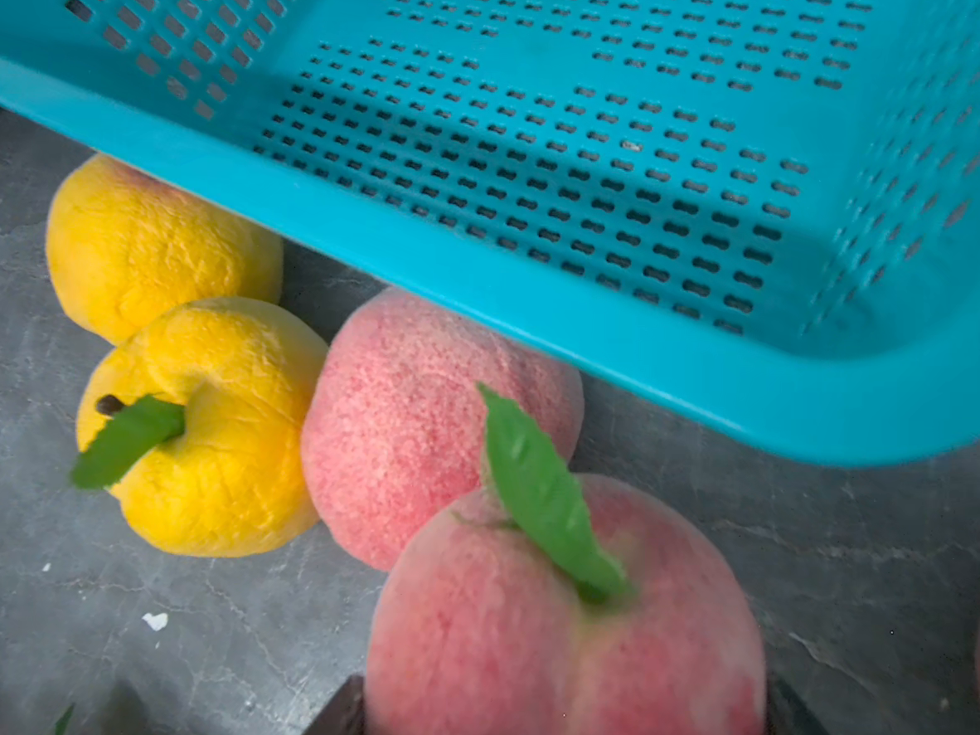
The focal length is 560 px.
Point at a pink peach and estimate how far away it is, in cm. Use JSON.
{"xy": [554, 711], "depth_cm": 7.7}
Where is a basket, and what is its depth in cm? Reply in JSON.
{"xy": [758, 164], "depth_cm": 20.6}
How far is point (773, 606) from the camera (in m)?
0.161
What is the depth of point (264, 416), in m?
0.155
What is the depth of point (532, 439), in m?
0.085
